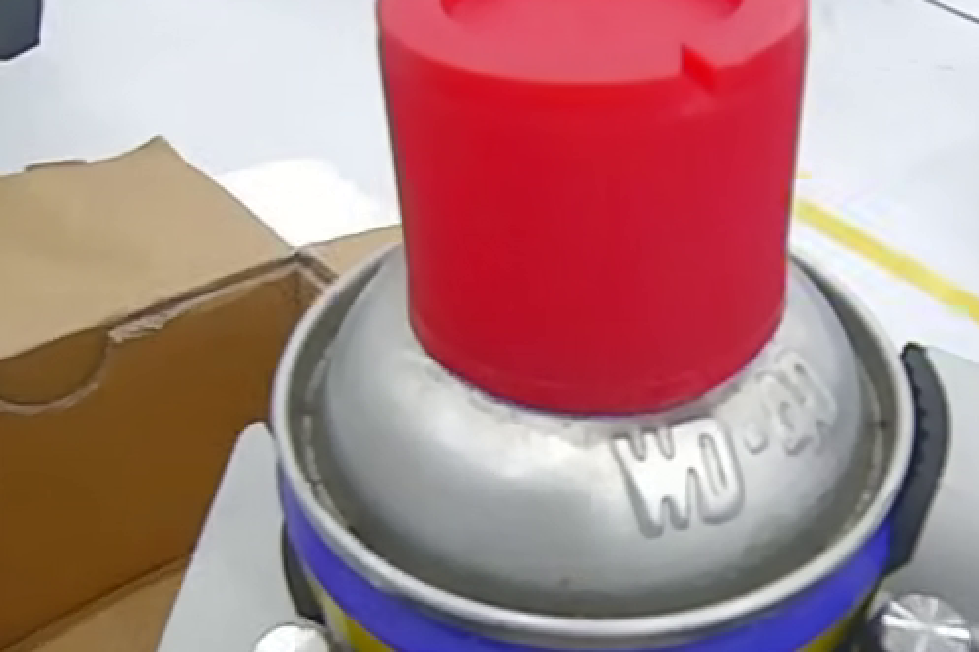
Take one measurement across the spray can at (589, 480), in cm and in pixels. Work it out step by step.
True size ≈ 5.8 cm
Endpoints: (297, 557), (908, 398)
Size in the image = √((908 − 297)² + (557 − 398)²) = 631 px
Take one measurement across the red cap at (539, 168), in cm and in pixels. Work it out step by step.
True size ≈ 3.0 cm
Endpoints: (396, 168), (792, 168)
Size in the image = 792 − 396 = 396 px
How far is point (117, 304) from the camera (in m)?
0.388
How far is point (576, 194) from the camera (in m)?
0.066
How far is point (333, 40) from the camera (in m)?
2.363
